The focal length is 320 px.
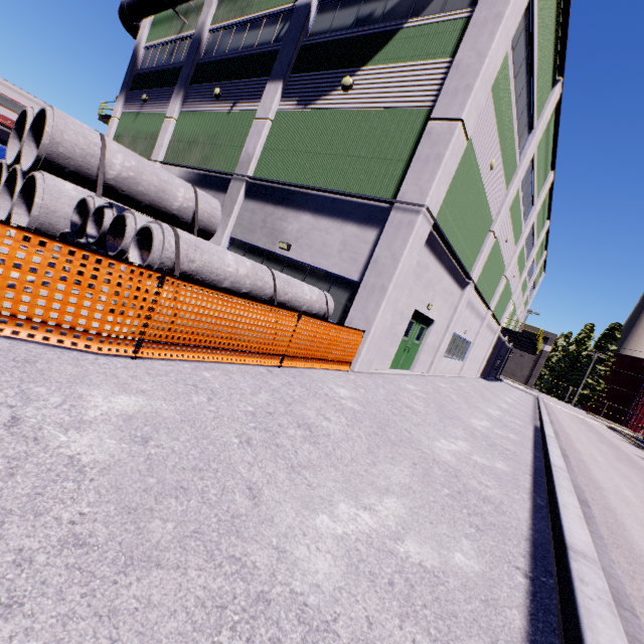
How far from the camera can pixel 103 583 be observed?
194 centimetres

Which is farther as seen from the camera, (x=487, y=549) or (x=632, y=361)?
(x=632, y=361)

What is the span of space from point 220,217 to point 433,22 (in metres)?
9.50

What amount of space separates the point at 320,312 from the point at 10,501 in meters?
7.66

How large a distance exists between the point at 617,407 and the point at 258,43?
73.8 metres

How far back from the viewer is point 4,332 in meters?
3.54

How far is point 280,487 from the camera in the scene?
3.40m

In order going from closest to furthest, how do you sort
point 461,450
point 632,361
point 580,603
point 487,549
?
point 580,603, point 487,549, point 461,450, point 632,361

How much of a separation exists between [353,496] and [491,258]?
17.6 metres

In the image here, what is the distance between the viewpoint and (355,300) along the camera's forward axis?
31.9 feet

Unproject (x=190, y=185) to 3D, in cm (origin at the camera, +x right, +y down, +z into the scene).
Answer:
(-493, -512, 1209)

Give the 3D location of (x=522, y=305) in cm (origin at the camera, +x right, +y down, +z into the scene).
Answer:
(2359, -195, 3784)

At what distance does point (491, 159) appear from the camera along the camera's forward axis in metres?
12.2

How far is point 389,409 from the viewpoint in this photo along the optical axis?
7.67 m

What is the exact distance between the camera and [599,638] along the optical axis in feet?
8.05

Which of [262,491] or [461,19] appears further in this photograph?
[461,19]

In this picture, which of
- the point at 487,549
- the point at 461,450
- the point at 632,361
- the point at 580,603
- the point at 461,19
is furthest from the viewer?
the point at 632,361

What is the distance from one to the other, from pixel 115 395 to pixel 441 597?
12.1 feet

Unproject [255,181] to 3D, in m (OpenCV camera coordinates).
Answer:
(-2.79, -5.86, 13.45)

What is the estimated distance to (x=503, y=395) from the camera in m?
23.2

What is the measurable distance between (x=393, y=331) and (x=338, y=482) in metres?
7.60

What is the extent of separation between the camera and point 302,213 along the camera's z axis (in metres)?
11.7

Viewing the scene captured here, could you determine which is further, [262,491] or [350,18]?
[350,18]
